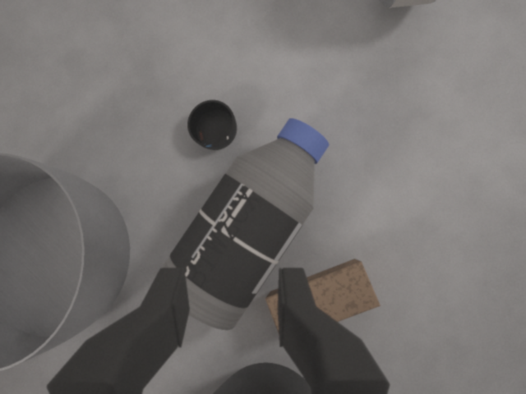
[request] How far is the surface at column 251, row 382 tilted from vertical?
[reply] roughly 4°
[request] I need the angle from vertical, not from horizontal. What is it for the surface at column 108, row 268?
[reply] roughly 3°
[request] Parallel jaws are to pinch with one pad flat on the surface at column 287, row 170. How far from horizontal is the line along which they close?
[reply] roughly 55°
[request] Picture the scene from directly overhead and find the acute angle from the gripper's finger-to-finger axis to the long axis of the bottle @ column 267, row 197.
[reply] roughly 56°
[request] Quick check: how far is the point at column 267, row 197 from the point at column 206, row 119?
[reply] roughly 3.9 inches
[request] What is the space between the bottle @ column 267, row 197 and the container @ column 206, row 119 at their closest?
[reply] roughly 0.8 inches
